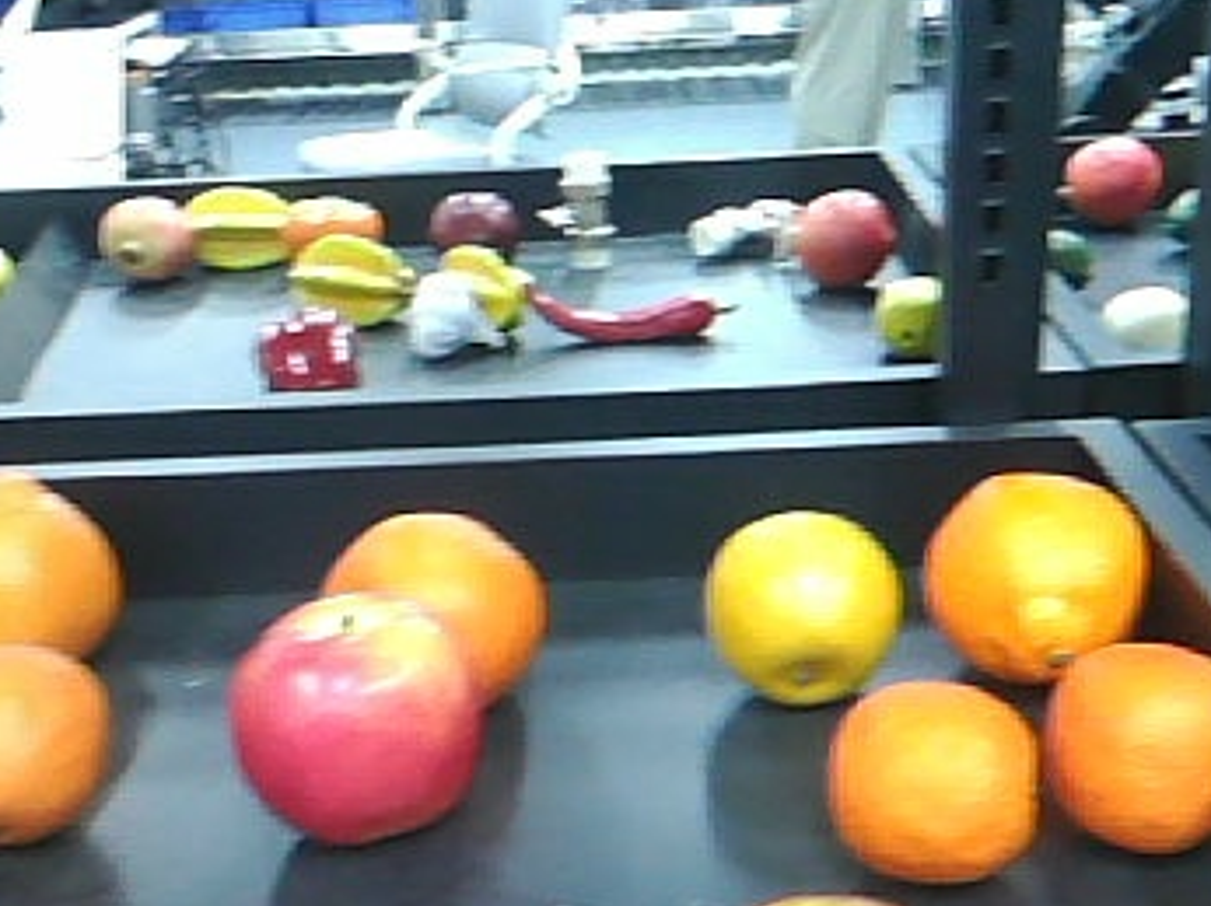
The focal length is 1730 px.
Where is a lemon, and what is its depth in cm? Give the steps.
Pixel: (799, 589)
Opposite edges: (705, 608), (901, 608)
Apparent size = 901 - 705 = 196 px
Real size ~ 8.5 cm
Depth = focal length * real size / apparent size = 1730 * 8.5 / 196 = 75.0 cm
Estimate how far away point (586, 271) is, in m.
1.542
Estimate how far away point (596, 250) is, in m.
1.554
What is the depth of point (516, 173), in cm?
161.4
